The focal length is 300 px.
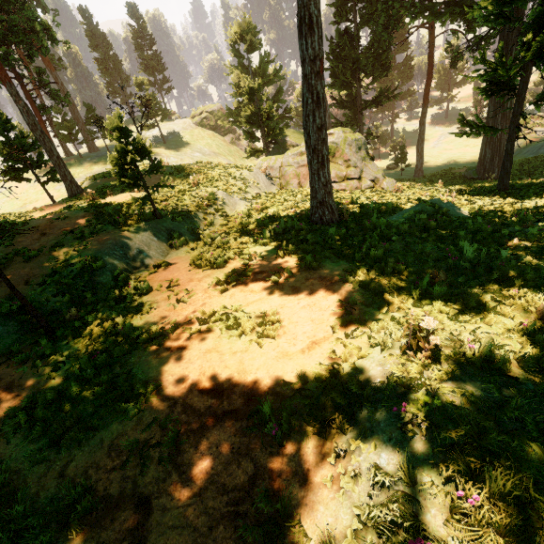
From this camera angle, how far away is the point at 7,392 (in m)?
5.59

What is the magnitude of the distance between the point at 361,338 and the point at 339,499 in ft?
7.96

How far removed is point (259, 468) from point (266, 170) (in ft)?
70.7

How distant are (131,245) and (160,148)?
3919 centimetres

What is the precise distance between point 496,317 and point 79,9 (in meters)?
67.9

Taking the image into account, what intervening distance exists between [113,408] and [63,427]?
72cm

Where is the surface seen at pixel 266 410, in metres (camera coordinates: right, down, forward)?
(-0.08, 1.86, 4.05)

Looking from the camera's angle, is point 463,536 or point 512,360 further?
point 512,360

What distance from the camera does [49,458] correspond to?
14.3 ft

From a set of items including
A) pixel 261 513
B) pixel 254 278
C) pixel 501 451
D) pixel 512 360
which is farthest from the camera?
pixel 254 278

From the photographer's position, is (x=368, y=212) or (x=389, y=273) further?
(x=368, y=212)

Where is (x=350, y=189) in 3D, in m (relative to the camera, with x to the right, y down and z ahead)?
(4.90, -5.14, 18.72)

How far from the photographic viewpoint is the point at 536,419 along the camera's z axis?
2.94 metres

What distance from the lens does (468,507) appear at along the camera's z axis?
2.36 m

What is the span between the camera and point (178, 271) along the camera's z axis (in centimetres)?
922

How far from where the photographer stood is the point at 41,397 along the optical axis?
5.24m

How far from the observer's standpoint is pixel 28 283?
27.3 feet

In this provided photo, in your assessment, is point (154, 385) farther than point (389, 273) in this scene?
No

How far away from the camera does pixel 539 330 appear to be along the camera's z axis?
4479mm

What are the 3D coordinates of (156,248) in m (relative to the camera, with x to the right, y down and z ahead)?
(-4.02, -0.82, 10.39)

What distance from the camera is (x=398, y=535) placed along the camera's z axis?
2.60 m

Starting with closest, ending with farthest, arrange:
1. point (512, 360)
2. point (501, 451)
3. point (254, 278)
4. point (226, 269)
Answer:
point (501, 451) < point (512, 360) < point (254, 278) < point (226, 269)

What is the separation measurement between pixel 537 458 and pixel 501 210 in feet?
40.7
